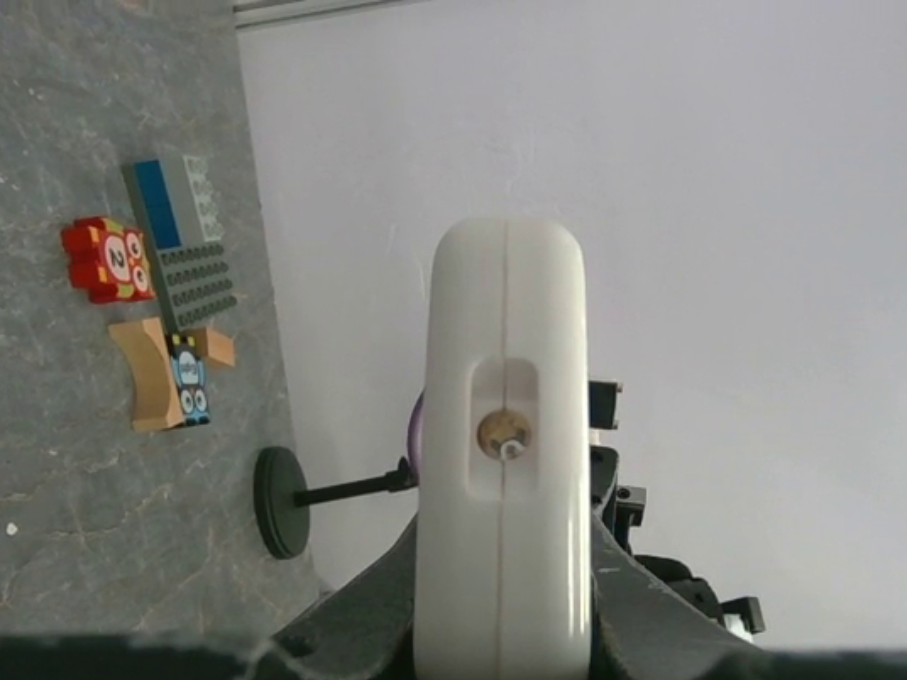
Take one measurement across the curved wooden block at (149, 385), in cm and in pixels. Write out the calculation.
True size ≈ 7.6 cm
Endpoints: (134, 321), (160, 430)
Size in pixels = √((160 - 134)² + (430 - 321)²) = 112 px
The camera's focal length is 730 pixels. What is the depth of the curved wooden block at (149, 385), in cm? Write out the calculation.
Depth = focal length · true size / size in pixels = 730 · 7.6 / 112 = 49.5 cm
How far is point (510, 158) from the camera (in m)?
0.91
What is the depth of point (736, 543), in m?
0.89
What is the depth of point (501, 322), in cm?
7.1
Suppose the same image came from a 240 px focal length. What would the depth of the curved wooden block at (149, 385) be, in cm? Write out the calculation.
Depth = focal length · true size / size in pixels = 240 · 7.6 / 112 = 16.3 cm
